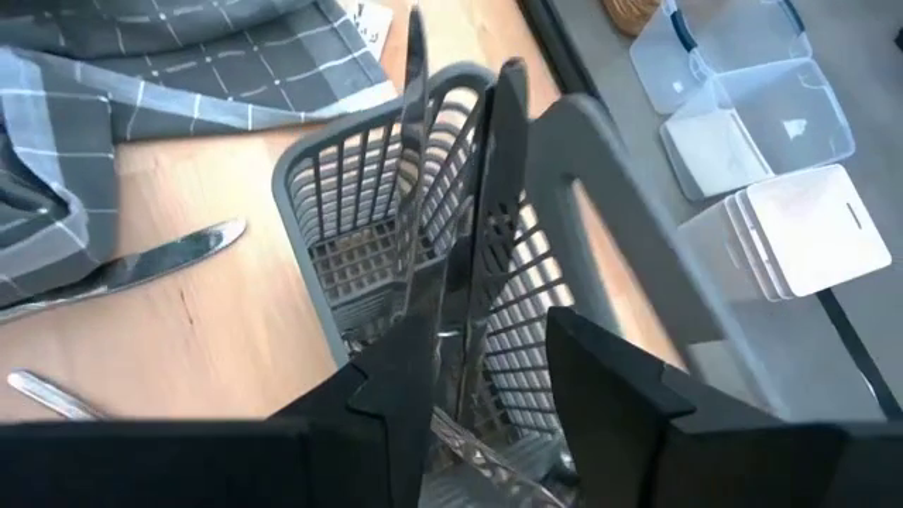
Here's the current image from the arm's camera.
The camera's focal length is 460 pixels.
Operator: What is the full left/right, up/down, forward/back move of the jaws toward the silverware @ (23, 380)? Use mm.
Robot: 243 millimeters to the left / 97 millimeters down / 111 millimeters forward
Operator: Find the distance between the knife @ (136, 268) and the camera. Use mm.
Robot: roughly 274 millimeters
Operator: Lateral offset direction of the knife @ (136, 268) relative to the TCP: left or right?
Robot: left
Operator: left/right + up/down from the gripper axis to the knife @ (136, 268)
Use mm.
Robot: 200 millimeters to the left / 51 millimeters down
